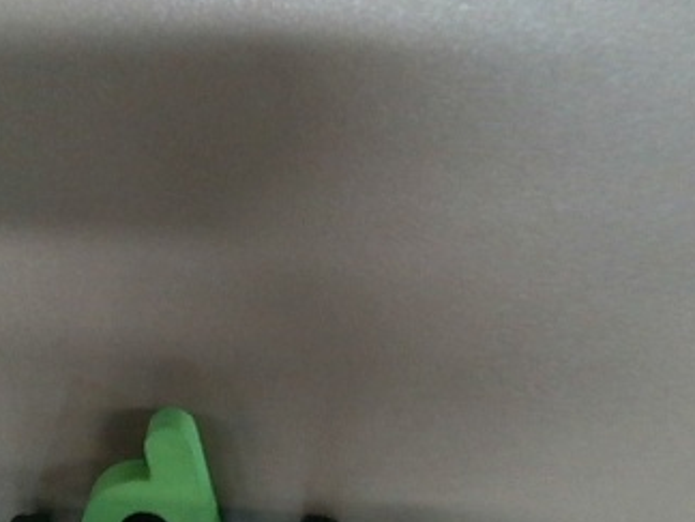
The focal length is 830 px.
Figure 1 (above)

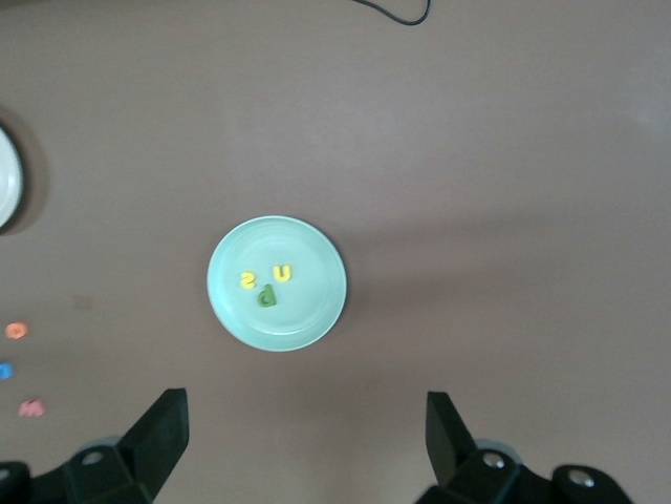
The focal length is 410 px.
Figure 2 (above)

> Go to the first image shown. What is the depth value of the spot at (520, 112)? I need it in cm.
About 13.6 centimetres
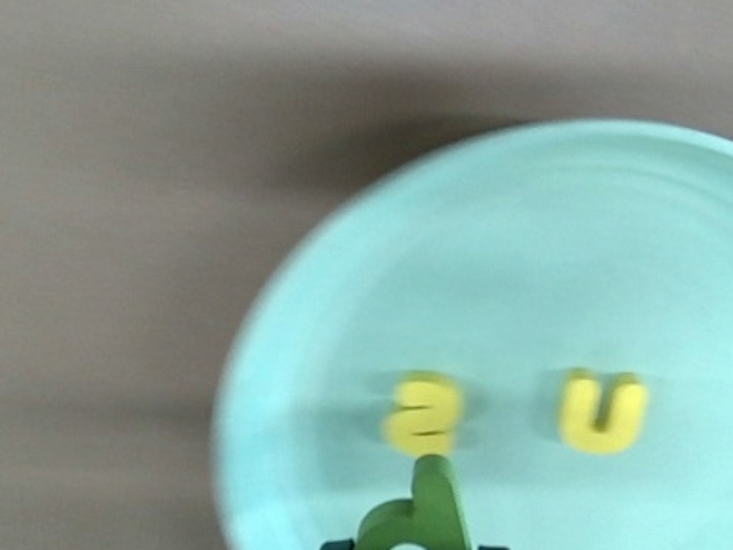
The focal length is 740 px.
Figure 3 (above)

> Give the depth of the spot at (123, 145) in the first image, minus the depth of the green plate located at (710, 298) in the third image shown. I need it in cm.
-6.9 centimetres
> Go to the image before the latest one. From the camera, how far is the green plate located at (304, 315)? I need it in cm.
About 60.1 centimetres
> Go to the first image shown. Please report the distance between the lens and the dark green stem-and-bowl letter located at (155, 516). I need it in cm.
About 15.0 centimetres
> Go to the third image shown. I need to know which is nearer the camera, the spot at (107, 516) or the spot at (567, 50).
The spot at (567, 50)
